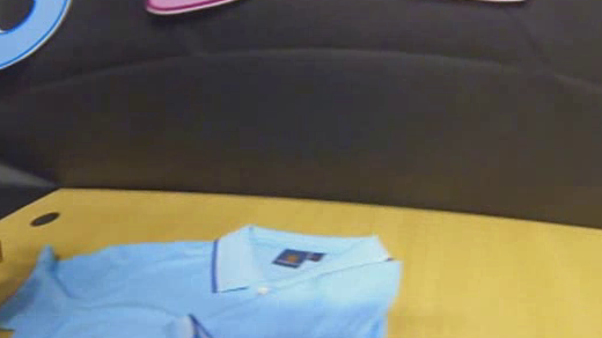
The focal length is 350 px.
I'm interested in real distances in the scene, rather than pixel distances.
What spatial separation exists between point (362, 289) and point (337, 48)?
0.266 m

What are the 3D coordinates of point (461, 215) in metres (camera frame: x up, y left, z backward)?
(-0.059, -0.208, -0.421)

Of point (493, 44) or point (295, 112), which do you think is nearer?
point (493, 44)

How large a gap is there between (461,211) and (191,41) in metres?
0.411

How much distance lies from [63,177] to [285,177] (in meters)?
0.468

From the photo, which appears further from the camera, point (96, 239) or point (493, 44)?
point (96, 239)

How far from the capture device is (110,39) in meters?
0.364

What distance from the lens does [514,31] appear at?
26.2cm

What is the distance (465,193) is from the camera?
1.343 ft

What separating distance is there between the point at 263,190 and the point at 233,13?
28.9 centimetres

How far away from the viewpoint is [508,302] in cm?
25.1

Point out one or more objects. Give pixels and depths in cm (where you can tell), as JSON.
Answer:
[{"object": "collar", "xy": [296, 259]}, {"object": "pale wood-grain tabletop", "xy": [557, 337], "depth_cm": 19.7}]

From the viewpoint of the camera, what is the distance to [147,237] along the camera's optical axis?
0.391 meters

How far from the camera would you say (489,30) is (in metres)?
0.273

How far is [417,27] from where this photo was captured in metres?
0.299

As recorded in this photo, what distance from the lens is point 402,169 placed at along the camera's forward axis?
418 mm

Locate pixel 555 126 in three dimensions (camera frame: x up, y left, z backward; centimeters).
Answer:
(8.1, -28.0, -31.3)

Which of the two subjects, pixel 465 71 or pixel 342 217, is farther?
pixel 342 217
